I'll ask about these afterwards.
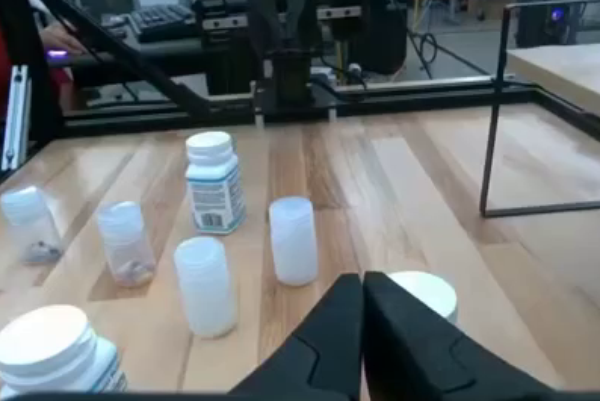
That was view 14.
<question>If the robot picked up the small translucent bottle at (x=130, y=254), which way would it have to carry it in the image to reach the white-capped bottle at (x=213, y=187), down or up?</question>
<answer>Up.</answer>
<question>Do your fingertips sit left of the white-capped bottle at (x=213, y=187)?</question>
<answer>No.</answer>
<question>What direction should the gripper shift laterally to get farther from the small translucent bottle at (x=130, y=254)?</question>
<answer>Right.</answer>
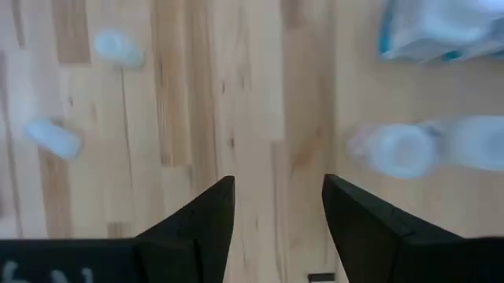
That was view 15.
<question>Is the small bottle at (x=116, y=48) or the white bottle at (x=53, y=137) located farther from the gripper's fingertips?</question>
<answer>The white bottle.</answer>
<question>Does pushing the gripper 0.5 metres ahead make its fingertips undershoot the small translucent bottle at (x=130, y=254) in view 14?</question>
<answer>No.</answer>
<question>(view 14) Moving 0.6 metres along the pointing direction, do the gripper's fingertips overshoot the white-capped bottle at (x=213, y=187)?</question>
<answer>Yes.</answer>
